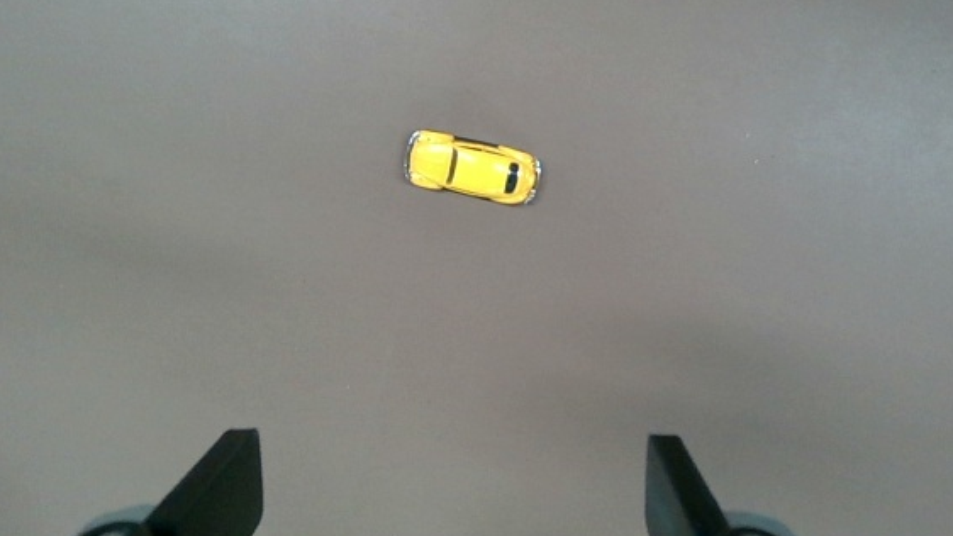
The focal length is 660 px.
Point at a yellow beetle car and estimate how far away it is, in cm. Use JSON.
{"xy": [501, 173], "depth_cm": 53.7}
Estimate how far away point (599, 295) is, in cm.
58.2
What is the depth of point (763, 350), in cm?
58.6
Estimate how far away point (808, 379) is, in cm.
58.9
